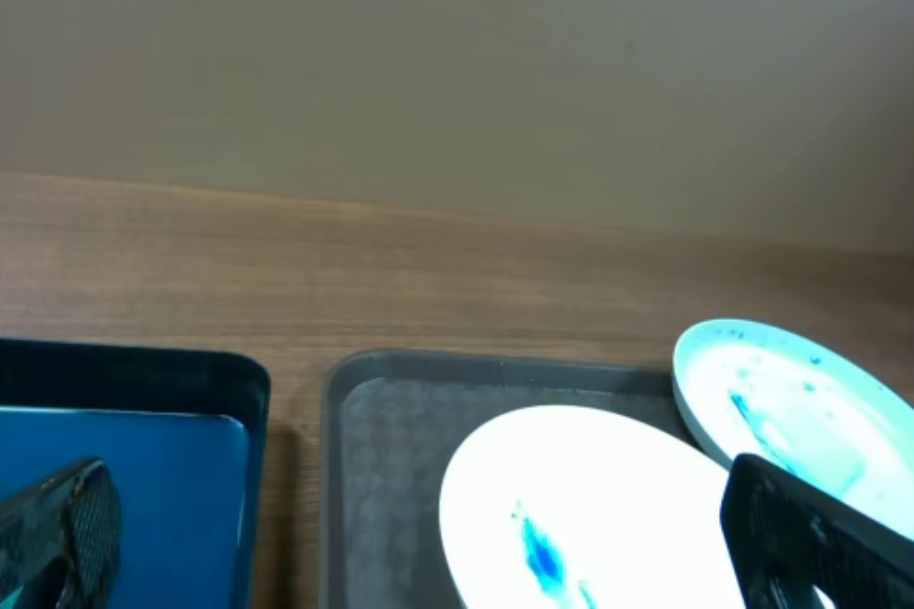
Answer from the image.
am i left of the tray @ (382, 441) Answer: Nope
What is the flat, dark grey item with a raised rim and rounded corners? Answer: A tray
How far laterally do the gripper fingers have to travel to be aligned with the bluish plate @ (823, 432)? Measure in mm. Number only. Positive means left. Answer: -271
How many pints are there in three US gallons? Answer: 24 pints
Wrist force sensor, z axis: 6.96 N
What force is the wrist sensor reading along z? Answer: 6.96 N
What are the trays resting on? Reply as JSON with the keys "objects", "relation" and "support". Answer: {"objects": "trays", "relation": "on", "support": "wooden surface"}
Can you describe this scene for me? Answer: Two trays sit on a brown wood-grain surface in front of a plain wall. One holds blue liquid, and by the other are two pale dishes with blue marks on them. Dark gripper parts reach in from the lower corners.
